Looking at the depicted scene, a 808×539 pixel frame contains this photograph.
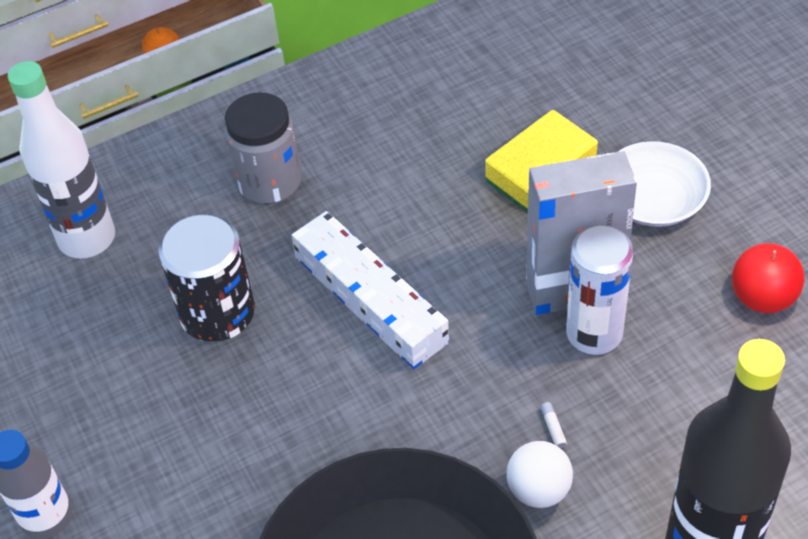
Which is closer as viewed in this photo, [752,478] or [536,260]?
[752,478]

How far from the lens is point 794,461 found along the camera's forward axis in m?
1.219

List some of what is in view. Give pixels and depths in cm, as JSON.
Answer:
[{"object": "box", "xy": [568, 214], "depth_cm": 121.5}, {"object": "can", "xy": [598, 289], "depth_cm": 121.2}]

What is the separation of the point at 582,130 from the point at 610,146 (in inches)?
1.84

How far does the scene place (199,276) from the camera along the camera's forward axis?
124.5 centimetres

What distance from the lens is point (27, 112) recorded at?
4.124ft

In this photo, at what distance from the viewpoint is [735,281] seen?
129.7cm

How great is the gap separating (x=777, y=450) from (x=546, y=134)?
1.714ft

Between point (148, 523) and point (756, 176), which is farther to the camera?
point (756, 176)

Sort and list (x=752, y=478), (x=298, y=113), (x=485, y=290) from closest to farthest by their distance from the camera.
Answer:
(x=752, y=478) → (x=485, y=290) → (x=298, y=113)

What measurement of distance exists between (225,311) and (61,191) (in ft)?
0.650

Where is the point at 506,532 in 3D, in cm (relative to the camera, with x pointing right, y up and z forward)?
(8.6, -22.1, 116.8)

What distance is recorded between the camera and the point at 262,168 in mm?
1383

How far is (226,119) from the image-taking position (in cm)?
136.8

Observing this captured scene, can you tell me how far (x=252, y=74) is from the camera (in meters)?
2.769

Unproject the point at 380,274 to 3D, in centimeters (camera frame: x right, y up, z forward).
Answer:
(-2.3, -0.5, 132.0)

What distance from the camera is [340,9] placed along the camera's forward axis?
2.987m

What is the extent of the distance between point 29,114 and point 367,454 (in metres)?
0.435
